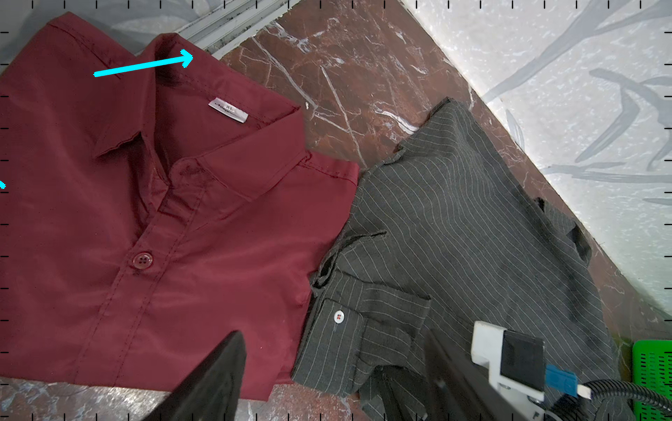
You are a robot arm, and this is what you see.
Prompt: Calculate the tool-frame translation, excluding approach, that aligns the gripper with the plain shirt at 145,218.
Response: Left: 14.3 cm / up: 0.1 cm.

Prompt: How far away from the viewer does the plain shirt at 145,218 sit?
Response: About 18.1 cm.

